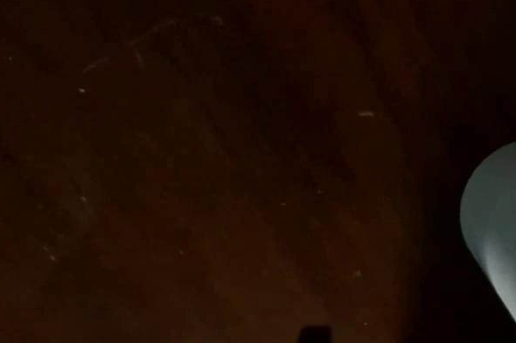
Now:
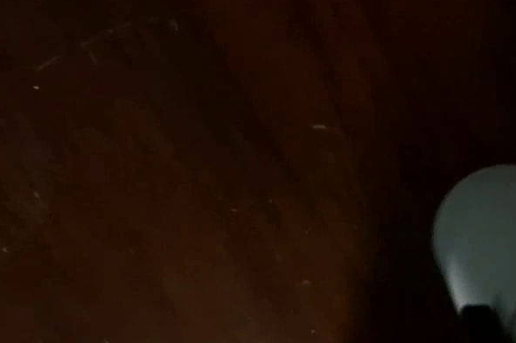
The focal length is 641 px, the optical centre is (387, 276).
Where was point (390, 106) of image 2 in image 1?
[435, 88]
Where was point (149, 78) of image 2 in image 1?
[195, 74]
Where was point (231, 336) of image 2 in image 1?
[283, 334]
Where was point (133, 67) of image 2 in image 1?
[178, 64]
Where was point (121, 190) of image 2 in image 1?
[168, 190]
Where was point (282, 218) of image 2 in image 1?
[331, 209]
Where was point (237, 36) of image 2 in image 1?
[281, 26]
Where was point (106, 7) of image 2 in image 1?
[150, 5]
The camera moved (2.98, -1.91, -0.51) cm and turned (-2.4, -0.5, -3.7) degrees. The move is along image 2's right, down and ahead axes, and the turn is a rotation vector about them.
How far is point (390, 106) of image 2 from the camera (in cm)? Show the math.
Same point in image 1: (435, 88)
Lens distortion: small
Without the rotation = (435, 88) rotated by (2.4, 0.5, 3.7) degrees = (454, 62)
Shift in x = 454 - 390 = 64 px
Pixels from centre = 454 - 387 = 67 px
Depth = (focal length × move right - pixels from centre × move ahead) / shift = (641 × 2.98 - 67 × (-0.51)) / 64 = (1910.18 - (-34.17)) / 64 = 1944.35 / 64 = 30.4 cm
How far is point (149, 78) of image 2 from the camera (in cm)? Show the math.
Same point in image 1: (195, 74)
Lens distortion: small
Without the rotation = (195, 74) rotated by (2.4, 0.5, 3.7) degrees = (213, 33)
Shift in x = 213 - 149 = 64 px
Pixels from centre = 213 - 387 = -174 px
Depth = (focal length × move right - pixels from centre × move ahead) / shift = (641 × 2.98 - (-174) × (-0.51)) / 64 = (1910.18 - 88.74) / 64 = 1821.44 / 64 = 28.5 cm
